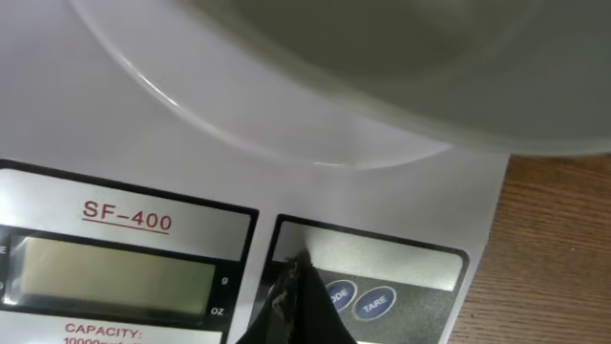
[request] In the picture, if the blank LCD display located at [114, 272] slid a little to the right, would the sideways gap between the blank LCD display located at [114, 272] and the TARE button located at [375, 305] widen?
A. no
B. yes
[reply] A.
[request] If this photo were rotated 180 degrees, which side of the blank LCD display located at [114, 272] would the TARE button located at [375, 305] be on: right or left?
A. right
B. left
[reply] B.
